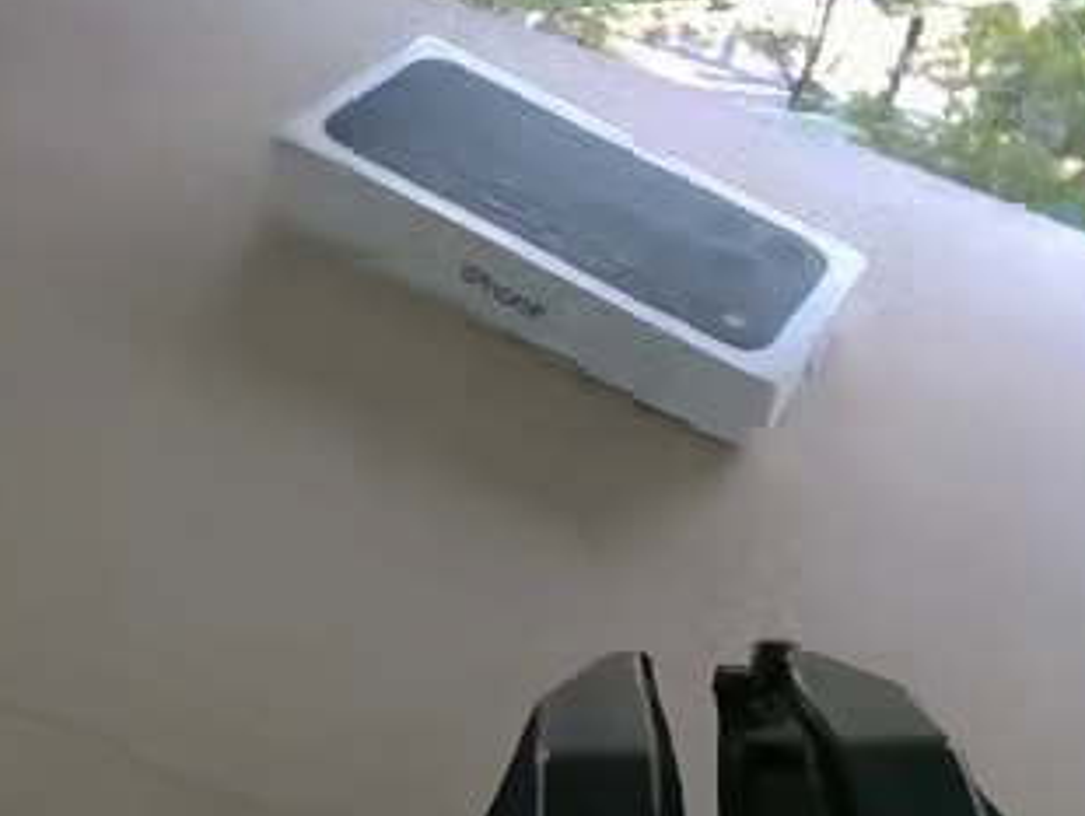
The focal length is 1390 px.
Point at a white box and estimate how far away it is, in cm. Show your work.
Pixel: (481, 190)
Opposite edges: (311, 106), (812, 356)
Apparent size = sqrt((812 - 311)^2 + (356 - 106)^2) = 560 px
Physical size ≈ 18.4 cm
Depth = focal length * physical size / apparent size = 1390 * 18.4 / 560 = 45.7 cm
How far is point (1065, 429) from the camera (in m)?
0.476
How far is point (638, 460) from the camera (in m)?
0.417
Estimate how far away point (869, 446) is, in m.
0.445
